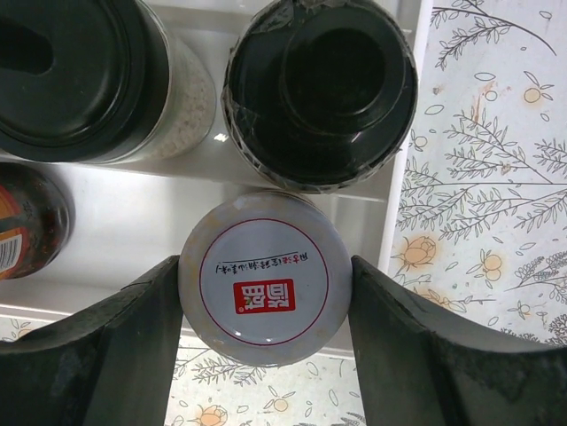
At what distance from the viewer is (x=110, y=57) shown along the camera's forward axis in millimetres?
106

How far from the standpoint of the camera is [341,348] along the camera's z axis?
0.240 meters

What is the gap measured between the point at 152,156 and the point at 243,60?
0.085 meters

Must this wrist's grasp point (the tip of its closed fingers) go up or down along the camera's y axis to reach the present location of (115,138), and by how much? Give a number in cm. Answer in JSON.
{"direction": "up", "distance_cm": 4.3}

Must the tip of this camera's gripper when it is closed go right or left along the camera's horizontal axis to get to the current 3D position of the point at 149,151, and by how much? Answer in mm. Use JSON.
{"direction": "left", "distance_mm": 48}

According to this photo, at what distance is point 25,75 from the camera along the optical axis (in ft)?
0.348

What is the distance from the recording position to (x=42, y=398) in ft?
0.177

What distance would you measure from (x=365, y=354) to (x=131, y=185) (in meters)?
0.167

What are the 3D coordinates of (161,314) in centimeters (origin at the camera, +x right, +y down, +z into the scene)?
(-3.6, 3.0, 11.2)

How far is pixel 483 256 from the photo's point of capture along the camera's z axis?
23.3 centimetres

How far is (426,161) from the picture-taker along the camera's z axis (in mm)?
224

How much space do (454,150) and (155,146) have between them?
16.5 centimetres

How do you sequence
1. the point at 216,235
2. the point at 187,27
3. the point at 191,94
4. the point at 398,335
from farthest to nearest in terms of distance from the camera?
the point at 187,27 > the point at 191,94 > the point at 216,235 > the point at 398,335

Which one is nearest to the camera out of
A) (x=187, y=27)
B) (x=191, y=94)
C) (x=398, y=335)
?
(x=398, y=335)

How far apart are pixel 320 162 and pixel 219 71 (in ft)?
0.435

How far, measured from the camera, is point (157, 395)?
107 mm

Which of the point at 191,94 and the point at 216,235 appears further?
the point at 191,94

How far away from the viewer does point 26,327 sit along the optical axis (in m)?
0.241

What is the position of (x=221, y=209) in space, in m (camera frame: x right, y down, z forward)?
(-0.021, -0.001, 0.130)

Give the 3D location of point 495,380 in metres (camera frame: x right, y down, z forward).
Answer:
(0.028, 0.022, 0.051)

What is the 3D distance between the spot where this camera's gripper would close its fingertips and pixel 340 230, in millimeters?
90

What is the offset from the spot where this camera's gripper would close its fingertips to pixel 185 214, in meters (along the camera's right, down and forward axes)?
(-0.051, -0.019, 0.077)

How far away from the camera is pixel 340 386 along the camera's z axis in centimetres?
24.7

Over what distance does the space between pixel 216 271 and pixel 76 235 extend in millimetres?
145

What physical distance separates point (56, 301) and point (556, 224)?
0.992 ft

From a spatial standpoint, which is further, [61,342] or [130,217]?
[130,217]

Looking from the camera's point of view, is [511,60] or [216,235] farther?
[511,60]
